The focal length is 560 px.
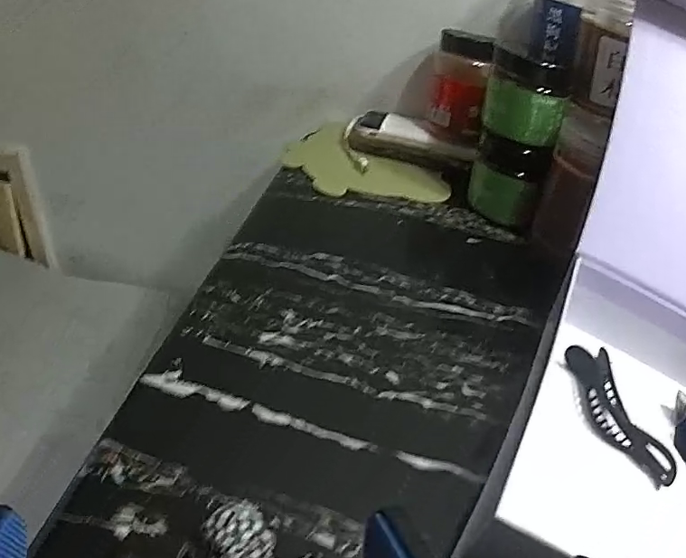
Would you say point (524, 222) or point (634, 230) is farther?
point (524, 222)

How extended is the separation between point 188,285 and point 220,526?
0.65m

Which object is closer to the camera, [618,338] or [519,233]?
[618,338]

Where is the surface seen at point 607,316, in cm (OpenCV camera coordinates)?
(19.7, 2.0, 37.6)

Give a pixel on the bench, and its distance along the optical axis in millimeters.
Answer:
[306,339], 355 millimeters

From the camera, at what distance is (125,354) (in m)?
0.69

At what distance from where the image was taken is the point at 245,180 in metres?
0.70

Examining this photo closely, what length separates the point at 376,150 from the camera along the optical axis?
0.56 meters

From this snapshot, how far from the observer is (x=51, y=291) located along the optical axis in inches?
29.86

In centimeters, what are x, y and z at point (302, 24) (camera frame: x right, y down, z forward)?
(-3.0, -27.9, 56.8)

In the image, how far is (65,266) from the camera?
869 mm

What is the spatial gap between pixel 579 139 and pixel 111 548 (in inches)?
16.52

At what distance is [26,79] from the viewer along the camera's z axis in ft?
2.17

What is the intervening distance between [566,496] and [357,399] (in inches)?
5.42

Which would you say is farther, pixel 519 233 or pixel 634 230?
pixel 519 233

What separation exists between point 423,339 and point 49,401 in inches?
19.37

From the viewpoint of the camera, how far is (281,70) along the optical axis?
60.5cm

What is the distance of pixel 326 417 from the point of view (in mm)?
308
